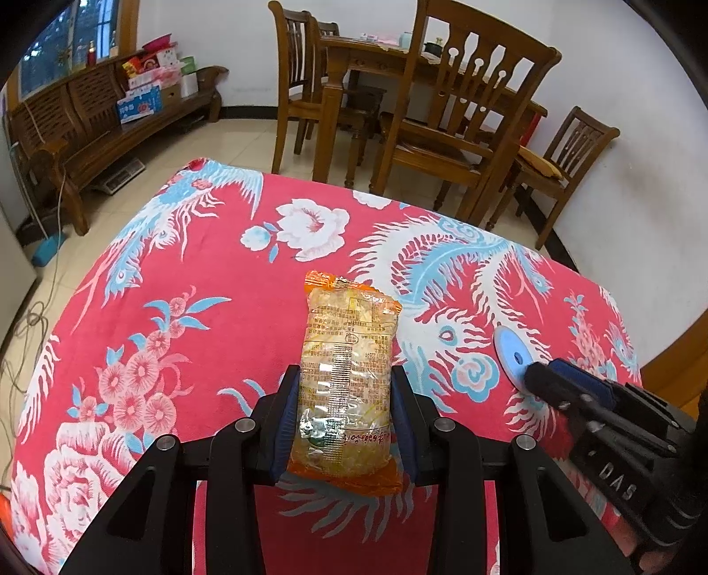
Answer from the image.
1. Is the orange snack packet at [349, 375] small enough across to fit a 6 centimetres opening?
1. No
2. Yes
2.
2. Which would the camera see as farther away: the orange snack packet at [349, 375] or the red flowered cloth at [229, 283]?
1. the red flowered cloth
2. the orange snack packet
1.
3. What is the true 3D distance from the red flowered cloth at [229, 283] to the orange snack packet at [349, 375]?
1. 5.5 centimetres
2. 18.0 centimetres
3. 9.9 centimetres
3.
